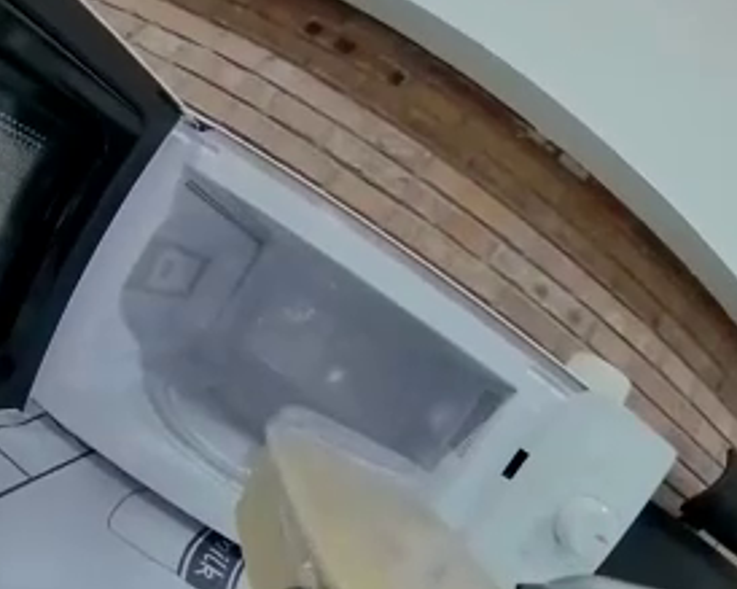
From where this photo was taken, how far away is point (302, 168)? A rough figure will do. Say it as you would aloud. -> seven hundred forty millimetres
Which of the two, point (730, 340) or point (108, 568), is further from the camera? -> point (730, 340)
Compare point (544, 33) with point (60, 431): which one is closer to the camera? -> point (60, 431)
distance from point (108, 568) to point (60, 431)? A rough figure will do. Say it as you would aloud. -> one hundred thirty-two millimetres
Could you estimate how far point (458, 25) is from the camera? A rough figure will do. Say it as you would aloud. -> six hundred twenty-two millimetres
Tell me the distance between the camera and point (652, 407). A rough figure will do. Say it as you would aloud. -> seven hundred eight millimetres
